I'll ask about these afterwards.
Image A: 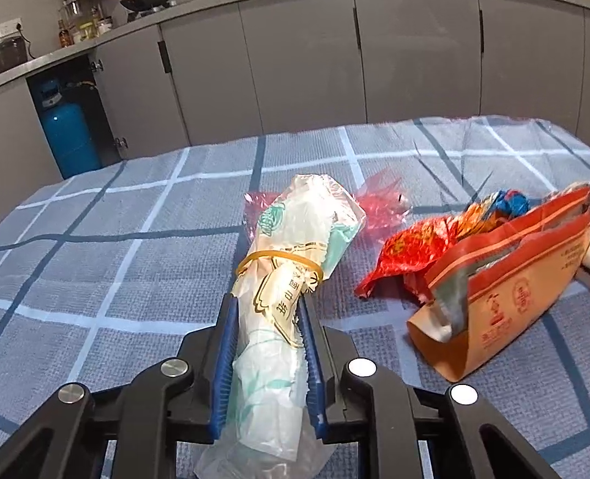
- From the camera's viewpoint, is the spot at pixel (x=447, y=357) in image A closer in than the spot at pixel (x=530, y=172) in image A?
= yes
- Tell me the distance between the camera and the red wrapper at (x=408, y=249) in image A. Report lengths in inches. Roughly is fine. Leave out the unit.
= 8
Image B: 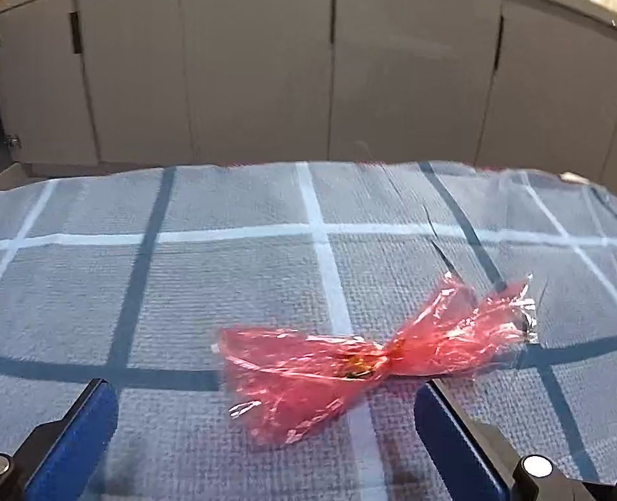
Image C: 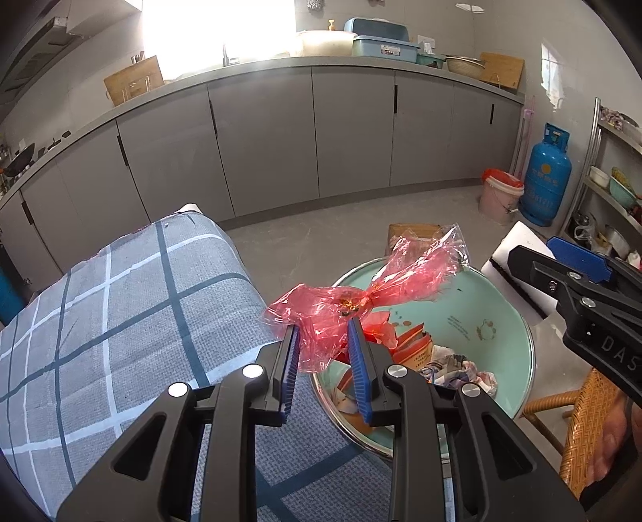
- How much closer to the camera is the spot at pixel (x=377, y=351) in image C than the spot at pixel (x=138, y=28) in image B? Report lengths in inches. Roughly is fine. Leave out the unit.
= 35
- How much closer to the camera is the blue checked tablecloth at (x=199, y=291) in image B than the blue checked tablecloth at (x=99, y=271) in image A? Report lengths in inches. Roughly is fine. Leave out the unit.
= 2
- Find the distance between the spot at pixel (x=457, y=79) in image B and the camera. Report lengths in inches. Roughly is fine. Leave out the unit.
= 37
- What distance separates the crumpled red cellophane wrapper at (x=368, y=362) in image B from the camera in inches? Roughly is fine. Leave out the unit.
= 6
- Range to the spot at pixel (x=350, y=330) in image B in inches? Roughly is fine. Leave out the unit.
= 7
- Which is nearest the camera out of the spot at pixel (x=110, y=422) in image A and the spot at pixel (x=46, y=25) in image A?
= spot at pixel (x=110, y=422) in image A
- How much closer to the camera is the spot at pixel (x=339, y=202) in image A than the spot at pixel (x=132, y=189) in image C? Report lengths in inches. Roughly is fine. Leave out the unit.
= 26
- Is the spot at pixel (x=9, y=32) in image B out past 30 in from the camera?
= yes
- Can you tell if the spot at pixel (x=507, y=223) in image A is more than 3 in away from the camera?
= yes
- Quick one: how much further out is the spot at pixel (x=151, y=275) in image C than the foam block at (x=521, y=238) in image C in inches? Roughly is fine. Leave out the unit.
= 5
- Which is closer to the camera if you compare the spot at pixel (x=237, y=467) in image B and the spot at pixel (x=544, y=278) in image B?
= spot at pixel (x=237, y=467) in image B
